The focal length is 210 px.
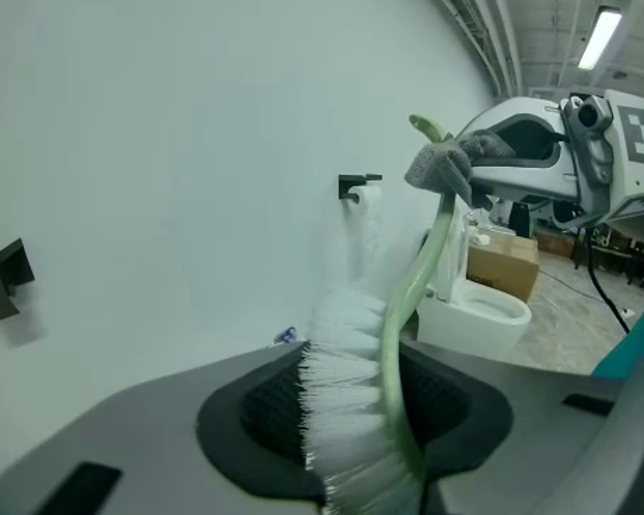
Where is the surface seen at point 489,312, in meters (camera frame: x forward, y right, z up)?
(0.972, 0.938, -0.336)

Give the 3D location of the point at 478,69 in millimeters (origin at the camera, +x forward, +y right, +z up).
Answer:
(1450, 1706, 2128)

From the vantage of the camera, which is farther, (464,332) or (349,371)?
(464,332)

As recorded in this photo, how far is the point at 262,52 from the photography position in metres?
0.443

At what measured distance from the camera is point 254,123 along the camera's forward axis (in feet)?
1.707

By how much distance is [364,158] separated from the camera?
824 mm

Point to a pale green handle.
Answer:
[423, 269]

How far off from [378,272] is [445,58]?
1.683m

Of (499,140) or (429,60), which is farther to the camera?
(429,60)

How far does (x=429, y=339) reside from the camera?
1.208 meters

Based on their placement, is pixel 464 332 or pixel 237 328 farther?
pixel 464 332

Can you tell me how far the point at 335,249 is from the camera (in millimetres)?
874

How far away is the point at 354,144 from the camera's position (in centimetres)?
76.9

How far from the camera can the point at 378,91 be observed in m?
0.753

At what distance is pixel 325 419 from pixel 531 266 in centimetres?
149.6

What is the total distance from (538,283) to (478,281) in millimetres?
1400

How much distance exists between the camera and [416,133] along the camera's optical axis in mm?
1012

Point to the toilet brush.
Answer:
[371, 430]

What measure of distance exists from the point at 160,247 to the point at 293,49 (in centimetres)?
68.9
